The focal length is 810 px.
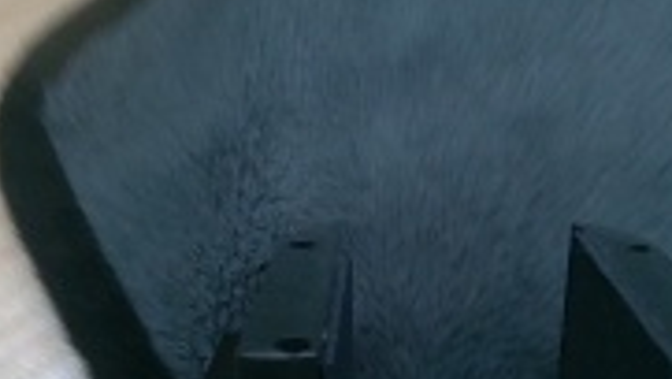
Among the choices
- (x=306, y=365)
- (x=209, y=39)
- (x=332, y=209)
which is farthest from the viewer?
(x=209, y=39)

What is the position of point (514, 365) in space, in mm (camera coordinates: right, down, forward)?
(22, 22, 99)

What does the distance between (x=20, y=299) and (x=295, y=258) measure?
48 millimetres

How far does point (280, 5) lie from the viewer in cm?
14.0

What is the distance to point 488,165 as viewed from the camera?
118 millimetres

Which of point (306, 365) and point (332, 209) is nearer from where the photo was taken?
point (306, 365)

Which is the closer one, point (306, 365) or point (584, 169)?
point (306, 365)

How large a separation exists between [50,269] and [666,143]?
0.305 ft

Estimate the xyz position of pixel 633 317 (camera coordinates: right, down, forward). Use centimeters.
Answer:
(3.0, 1.3, 7.8)

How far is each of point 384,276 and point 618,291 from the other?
33 millimetres

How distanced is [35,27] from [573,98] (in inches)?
3.67

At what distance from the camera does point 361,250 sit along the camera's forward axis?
10.9 centimetres

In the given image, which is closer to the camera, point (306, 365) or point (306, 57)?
point (306, 365)

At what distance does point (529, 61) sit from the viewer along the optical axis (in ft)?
0.441

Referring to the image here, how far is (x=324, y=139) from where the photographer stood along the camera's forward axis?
121 mm

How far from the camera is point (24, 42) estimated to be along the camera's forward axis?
14.2cm

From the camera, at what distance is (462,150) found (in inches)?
4.72

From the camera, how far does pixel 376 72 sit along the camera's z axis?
13.1cm

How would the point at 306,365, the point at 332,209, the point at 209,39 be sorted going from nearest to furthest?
the point at 306,365 < the point at 332,209 < the point at 209,39

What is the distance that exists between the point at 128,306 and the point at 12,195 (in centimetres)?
2.9

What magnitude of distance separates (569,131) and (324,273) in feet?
0.179

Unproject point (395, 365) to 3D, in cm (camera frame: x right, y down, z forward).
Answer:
(0.7, 2.2, 9.8)

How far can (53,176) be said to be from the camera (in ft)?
0.372
